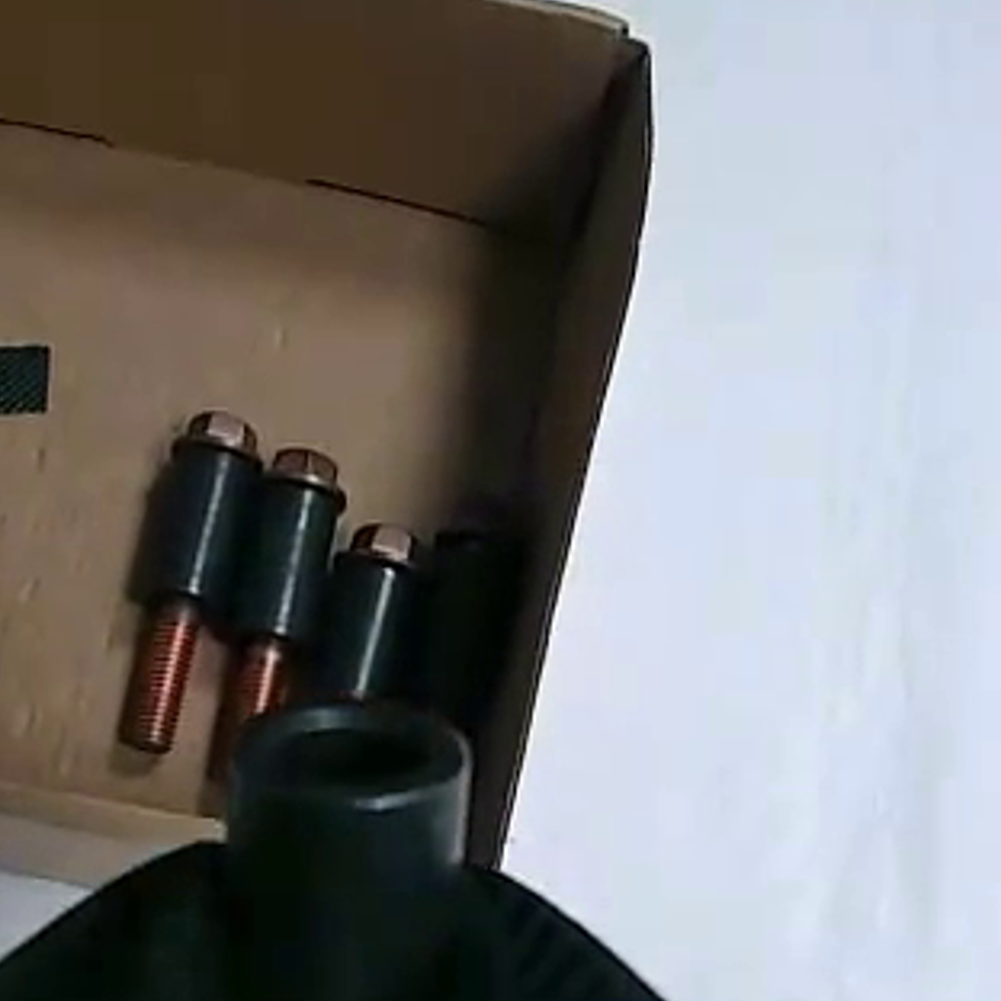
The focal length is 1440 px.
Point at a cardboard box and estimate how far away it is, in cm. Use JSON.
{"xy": [316, 194], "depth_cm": 34.6}
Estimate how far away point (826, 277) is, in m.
0.340
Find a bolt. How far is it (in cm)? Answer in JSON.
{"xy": [197, 514], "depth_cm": 30.1}
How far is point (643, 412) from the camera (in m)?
0.328
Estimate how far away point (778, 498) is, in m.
0.321
